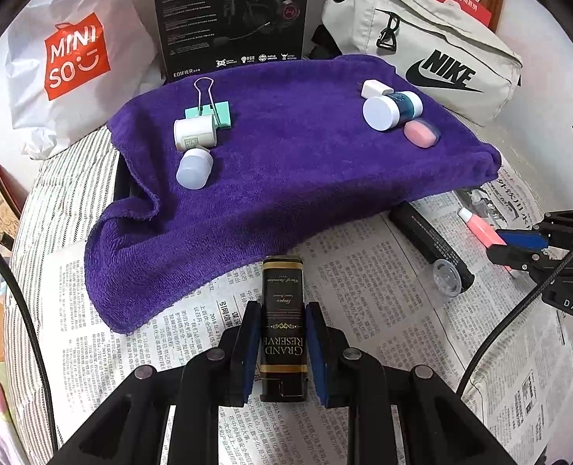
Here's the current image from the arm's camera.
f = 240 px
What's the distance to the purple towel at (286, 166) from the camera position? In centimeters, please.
about 17.5 cm
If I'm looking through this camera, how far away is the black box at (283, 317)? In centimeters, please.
about 11.2 cm
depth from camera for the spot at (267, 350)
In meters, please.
about 0.104 m
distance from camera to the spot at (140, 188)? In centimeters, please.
about 13.3 cm
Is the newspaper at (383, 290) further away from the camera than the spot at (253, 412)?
yes
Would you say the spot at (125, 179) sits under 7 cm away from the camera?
no
